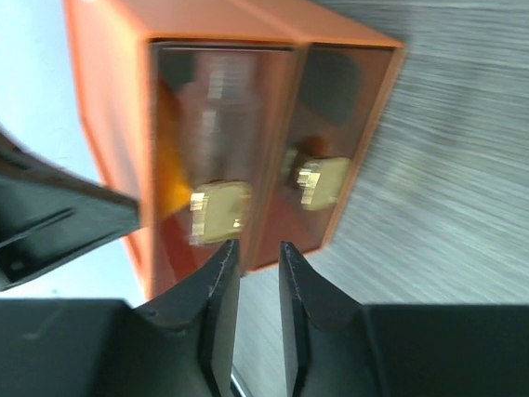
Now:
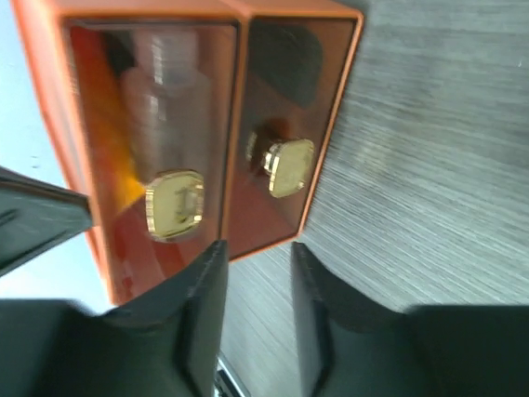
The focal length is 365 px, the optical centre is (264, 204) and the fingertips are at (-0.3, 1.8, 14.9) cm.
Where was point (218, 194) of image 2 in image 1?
[255, 204]
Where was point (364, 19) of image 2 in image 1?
[403, 48]
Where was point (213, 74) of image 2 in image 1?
[264, 94]
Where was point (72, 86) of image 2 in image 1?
[148, 100]
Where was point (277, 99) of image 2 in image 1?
[315, 118]
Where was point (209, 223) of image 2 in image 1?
[244, 231]
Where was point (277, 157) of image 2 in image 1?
[317, 173]
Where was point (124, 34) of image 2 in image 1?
[187, 54]
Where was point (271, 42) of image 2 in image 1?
[314, 66]
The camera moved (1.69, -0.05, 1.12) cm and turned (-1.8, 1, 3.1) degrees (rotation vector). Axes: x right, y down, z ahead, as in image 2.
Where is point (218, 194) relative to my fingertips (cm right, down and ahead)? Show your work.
In image 1: (255, 204)
Lens distortion: small
Corrected for the turn = (255, 204) rotated by (1.8, -1, -3.1) degrees = (248, 193)
Parallax in x = 248 − 218 = 30 px
Pixels from centre = 248 − 264 = -16 px
Depth = (focal length × move right − pixels from centre × move ahead) / parallax = (365 × 1.69 − (-16) × 1.12) / 30 = (616.85 − (-17.92)) / 30 = 634.77 / 30 = 21.2 cm
Right of the camera = (x − centre x) × depth / focal length = (218 − 264) × 21.2 / 365 = -2.7 cm
Down from the camera = (y − centre y) × depth / focal length = (194 − 204) × 21.2 / 365 = -0.6 cm
Offset = (right, down, depth) − fingertips = (-2.7, -0.6, 21.2) − (-0.3, 1.8, 14.9) = (-2.4, -2.4, 6.3) cm
Is that point where the fingertips would close? no
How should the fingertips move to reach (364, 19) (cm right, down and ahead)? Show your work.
In image 1: (403, 48)
Lens distortion: small
Corrected for the turn = (403, 48) rotated by (1.8, -1, -3.1) degrees = (389, 28)
Parallax in x = 389 − 364 = 25 px
Pixels from centre = 389 − 264 = 125 px
Depth = (focal length × move right − pixels from centre × move ahead) / parallax = (365 × 1.69 − 125 × 1.12) / 25 = (616.85 − 140) / 25 = 476.85 / 25 = 19.1 cm
Right of the camera = (x − centre x) × depth / focal length = (364 − 264) × 19.1 / 365 = 5.2 cm
Down from the camera = (y − centre y) × depth / focal length = (19 − 204) × 19.1 / 365 = -9.7 cm
Offset = (right, down, depth) − fingertips = (5.2, -9.7, 19.1) − (-0.3, 1.8, 14.9) = (5.5, -11.5, 4.2) cm
Is that point where the fingertips would close? no
